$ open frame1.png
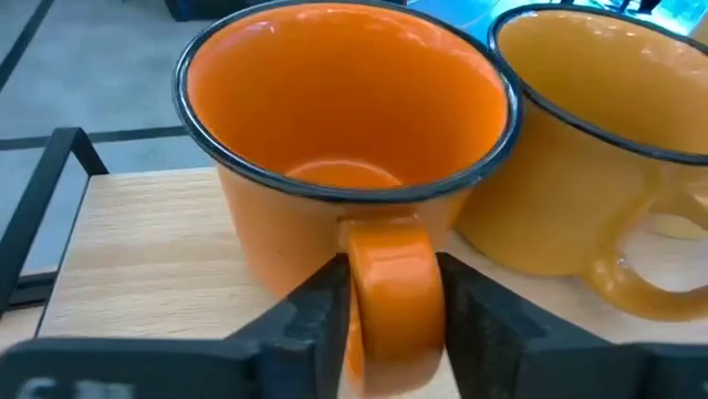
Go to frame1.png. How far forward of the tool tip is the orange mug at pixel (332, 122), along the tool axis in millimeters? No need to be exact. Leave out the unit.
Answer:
87
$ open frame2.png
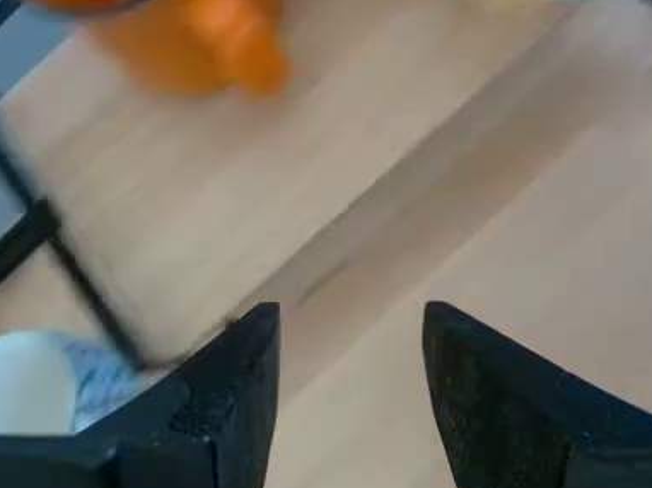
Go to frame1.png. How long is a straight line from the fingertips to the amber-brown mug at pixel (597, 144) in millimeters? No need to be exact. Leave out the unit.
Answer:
89
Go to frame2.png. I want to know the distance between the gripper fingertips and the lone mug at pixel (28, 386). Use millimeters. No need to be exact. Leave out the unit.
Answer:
296
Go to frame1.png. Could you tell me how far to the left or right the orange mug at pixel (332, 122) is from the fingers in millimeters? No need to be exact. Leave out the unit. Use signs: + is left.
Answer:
23
